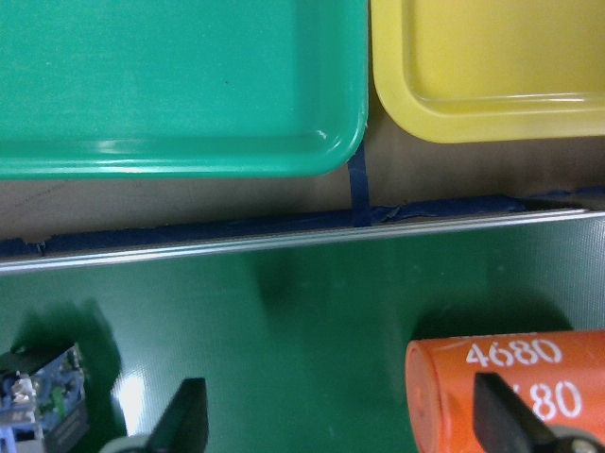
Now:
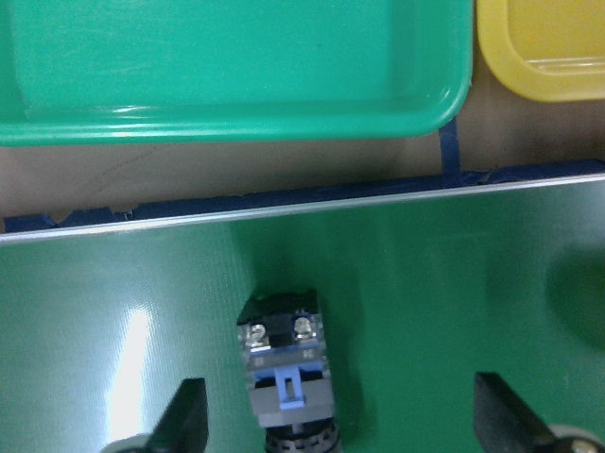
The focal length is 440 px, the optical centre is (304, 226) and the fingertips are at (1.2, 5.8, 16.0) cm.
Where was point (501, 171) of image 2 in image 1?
[410, 206]
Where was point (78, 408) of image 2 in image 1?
out of view
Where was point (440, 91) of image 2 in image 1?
[338, 132]
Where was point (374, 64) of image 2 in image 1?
[282, 101]
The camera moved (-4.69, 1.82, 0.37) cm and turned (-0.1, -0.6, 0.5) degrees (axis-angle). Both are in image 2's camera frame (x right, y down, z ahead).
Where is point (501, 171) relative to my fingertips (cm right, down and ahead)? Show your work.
In image 1: (410, 206)
Lens distortion: small
Corrected for the turn = (410, 206) rotated by (0.1, 0.6, -0.5) degrees = (415, 204)
Disparity in x = 415 − 501 = -86 px
Pixels from centre = 415 − 304 = 111 px
Depth = (focal length × move right − pixels from centre × move ahead) / disparity = (440 × (-4.69) − 111 × 0.37) / (-86) = (-2063.6 − 41.07) / (-86) = -2104.67 / (-86) = 24.5 cm
Right of the camera = (x − centre x) × depth / focal length = (501 − 304) × 24.5 / 440 = 11.0 cm
Down from the camera = (y − centre y) × depth / focal length = (171 − 226) × 24.5 / 440 = -3.1 cm
From the fingertips = (right, down, depth) − fingertips = (11.0, -3.1, 24.5) − (1.2, 5.8, 16.0) = (9.8, -8.9, 8.5) cm
Would closing now pinch that exact spot? no
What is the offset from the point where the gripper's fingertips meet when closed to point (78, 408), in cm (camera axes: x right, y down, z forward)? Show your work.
In image 1: out of view, so can't triangulate
Depth ≈ 19.0 cm
Right of the camera = (x − centre x) × depth / focal length = (78 − 304) × 19.0 / 440 = -9.8 cm
Down from the camera = (y − centre y) × depth / focal length = (408 − 226) × 19.0 / 440 = 7.9 cm
From the fingertips = (right, down, depth) − fingertips = (-9.8, 7.9, 19.0) − (1.2, 5.8, 16.0) = (-11.0, 2.1, 3.0) cm
Would closing now pinch that exact spot? no
